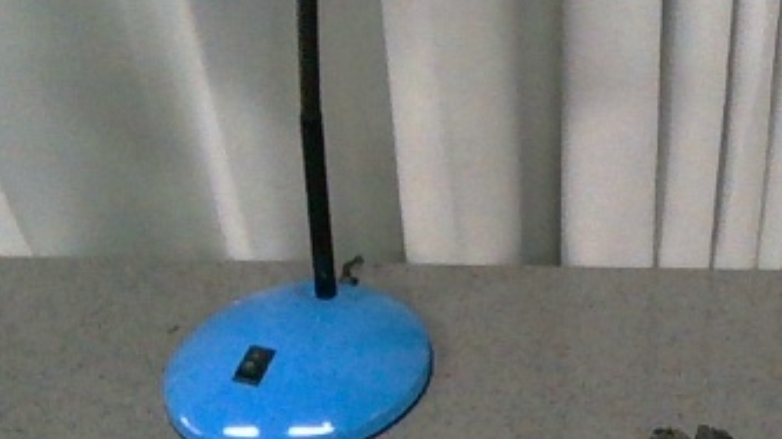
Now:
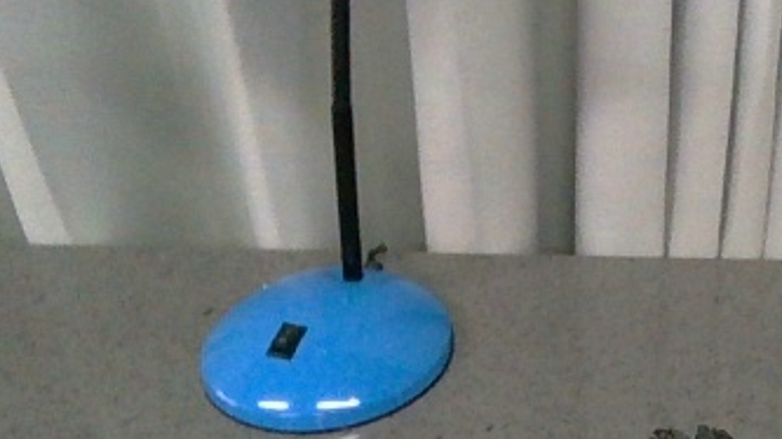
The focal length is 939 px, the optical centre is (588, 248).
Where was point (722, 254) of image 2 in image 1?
[714, 265]
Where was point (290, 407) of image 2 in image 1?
[258, 434]
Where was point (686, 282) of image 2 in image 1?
[677, 295]
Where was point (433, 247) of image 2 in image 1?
[412, 258]
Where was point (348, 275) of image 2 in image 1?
[321, 291]
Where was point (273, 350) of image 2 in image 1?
[240, 375]
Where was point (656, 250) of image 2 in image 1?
[645, 260]
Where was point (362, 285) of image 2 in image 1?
[336, 301]
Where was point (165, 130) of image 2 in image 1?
[130, 135]
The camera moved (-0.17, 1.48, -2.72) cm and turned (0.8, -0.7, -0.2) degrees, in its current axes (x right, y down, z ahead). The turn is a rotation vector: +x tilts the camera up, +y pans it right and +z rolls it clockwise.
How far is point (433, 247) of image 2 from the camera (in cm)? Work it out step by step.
Match in image 1: (412, 258)
Lens distortion: small
Without the rotation = (412, 258) rotated by (-0.8, 0.7, 0.2) degrees = (424, 270)
Shift in y = 270 - 247 = 23 px
Pixels from centre = 270 - 248 = 22 px
Depth = (focal length * move down - pixels from centre * move ahead) / shift = (939 * 1.48 - 22 * (-2.72)) / 23 = (1389.72 - (-59.84)) / 23 = 1449.56 / 23 = 63.0 cm
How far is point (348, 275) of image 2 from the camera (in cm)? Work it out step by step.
Match in image 1: (321, 291)
Lens distortion: small
Without the rotation = (321, 291) rotated by (-0.8, 0.7, 0.2) degrees = (333, 303)
Shift in y = 303 - 275 = 28 px
Pixels from centre = 303 - 248 = 55 px
Depth = (focal length * move down - pixels from centre * move ahead) / shift = (939 * 1.48 - 55 * (-2.72)) / 28 = (1389.72 - (-149.6)) / 28 = 1539.32 / 28 = 55.0 cm
